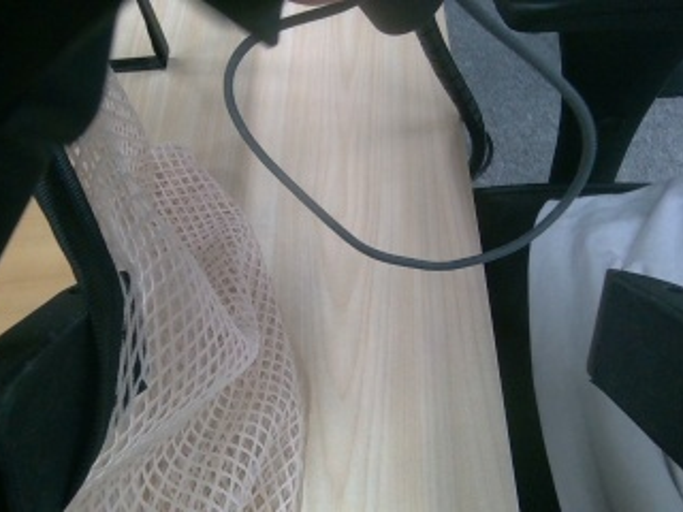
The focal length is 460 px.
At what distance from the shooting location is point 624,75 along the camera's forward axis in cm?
35.8

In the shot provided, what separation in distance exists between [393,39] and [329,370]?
24.1 centimetres

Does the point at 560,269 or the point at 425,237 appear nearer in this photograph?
the point at 425,237

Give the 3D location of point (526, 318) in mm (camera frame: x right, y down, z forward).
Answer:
(118, 41, 303)

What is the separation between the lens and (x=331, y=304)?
23.8 centimetres

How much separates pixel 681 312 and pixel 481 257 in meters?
0.17

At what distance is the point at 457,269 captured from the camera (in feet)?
0.80

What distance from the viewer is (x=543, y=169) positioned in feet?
3.48

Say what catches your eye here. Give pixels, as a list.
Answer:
- mesh bag (188,353)
- grey cable (363,248)

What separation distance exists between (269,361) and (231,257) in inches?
2.31

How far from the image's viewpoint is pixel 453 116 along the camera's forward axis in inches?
11.67

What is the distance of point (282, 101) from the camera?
307mm

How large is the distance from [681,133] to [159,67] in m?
1.23

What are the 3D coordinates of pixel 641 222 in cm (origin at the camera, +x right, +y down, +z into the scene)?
(19.1, -2.1, 30.3)

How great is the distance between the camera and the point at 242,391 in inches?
8.10

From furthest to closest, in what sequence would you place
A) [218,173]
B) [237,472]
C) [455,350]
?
1. [218,173]
2. [455,350]
3. [237,472]

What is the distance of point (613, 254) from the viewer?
294 mm

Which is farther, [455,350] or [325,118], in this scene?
[325,118]
